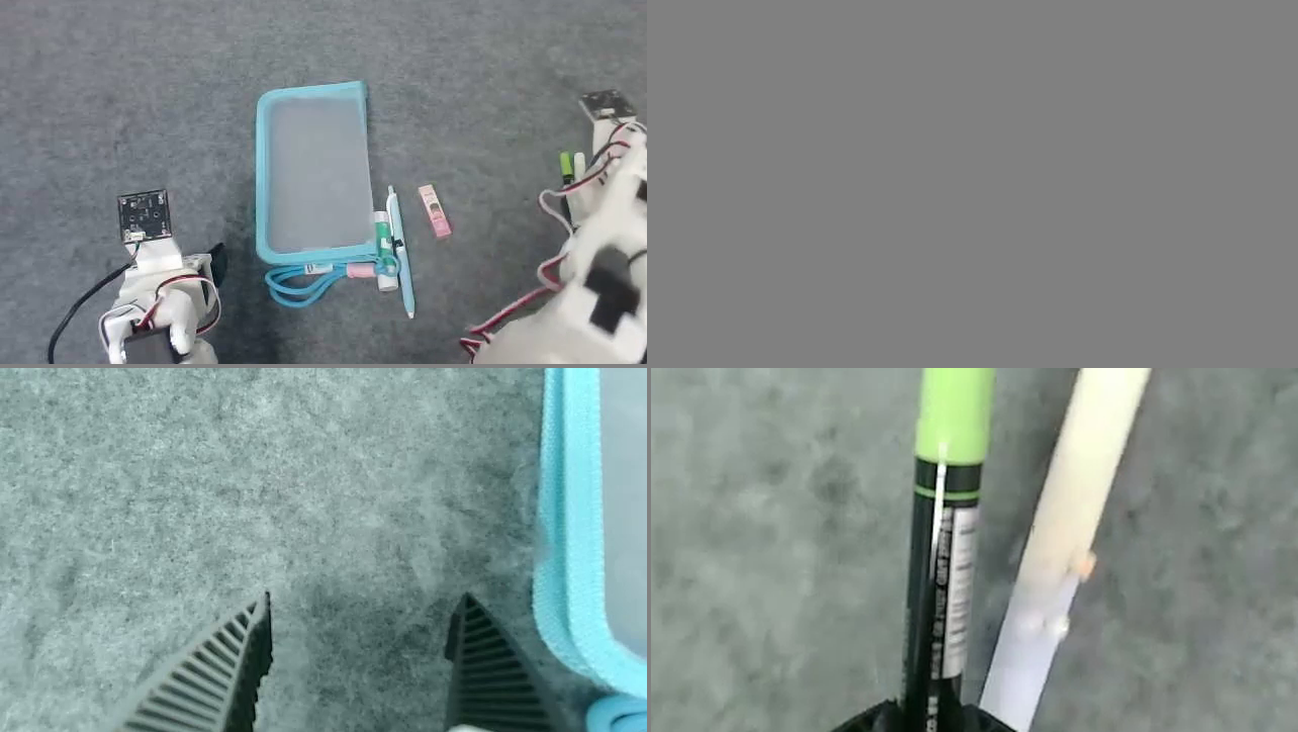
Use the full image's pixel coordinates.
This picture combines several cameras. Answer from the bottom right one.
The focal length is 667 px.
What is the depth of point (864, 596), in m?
0.146
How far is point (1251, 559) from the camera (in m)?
0.146
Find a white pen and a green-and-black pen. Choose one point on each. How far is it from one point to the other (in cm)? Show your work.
White pen: at (1080, 517), depth ≈ 13.3 cm
Green-and-black pen: at (943, 622), depth ≈ 11.6 cm
Offset across the image ≈ 3.4 cm
Depth offset = 13.3 - 11.6 = 1.7 cm
Distance = √(offset across the image² + depth offset²) = √(3.4² + 1.7²) = 3.8 cm
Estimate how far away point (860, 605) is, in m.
0.147
